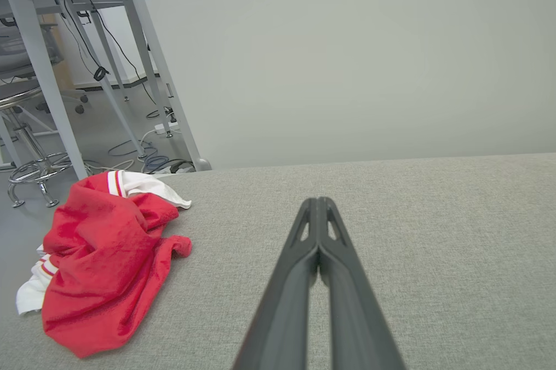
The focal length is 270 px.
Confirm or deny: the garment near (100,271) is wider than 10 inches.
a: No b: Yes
a: No
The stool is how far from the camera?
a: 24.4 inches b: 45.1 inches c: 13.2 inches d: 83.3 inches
b: 45.1 inches
